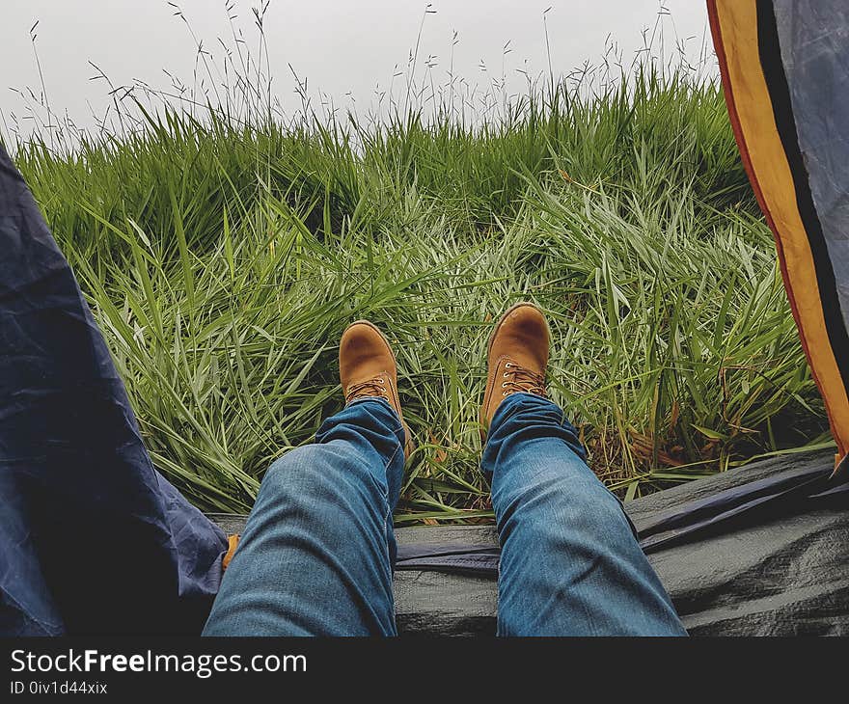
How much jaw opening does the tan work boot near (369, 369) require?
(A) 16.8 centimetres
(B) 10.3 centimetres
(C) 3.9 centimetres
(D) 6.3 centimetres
B

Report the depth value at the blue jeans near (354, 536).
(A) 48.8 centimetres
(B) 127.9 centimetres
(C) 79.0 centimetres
C

